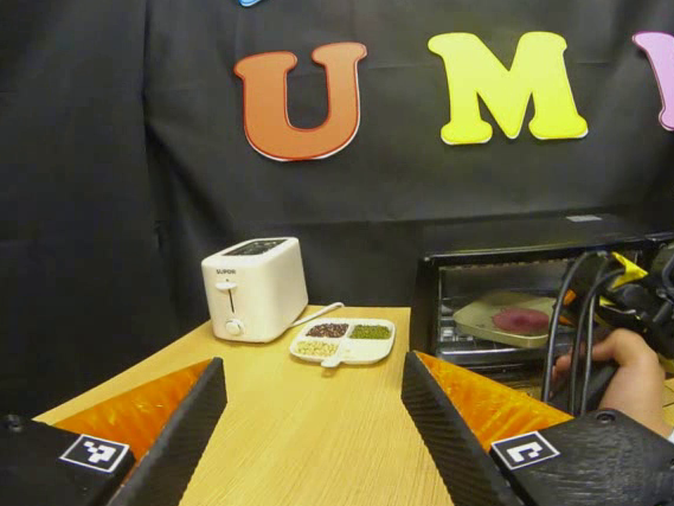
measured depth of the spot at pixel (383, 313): 0.758 metres
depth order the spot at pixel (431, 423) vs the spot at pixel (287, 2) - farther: The spot at pixel (287, 2)
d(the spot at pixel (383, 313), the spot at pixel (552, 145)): 0.550 metres
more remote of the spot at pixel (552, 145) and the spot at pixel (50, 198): The spot at pixel (552, 145)
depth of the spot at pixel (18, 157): 0.524 metres
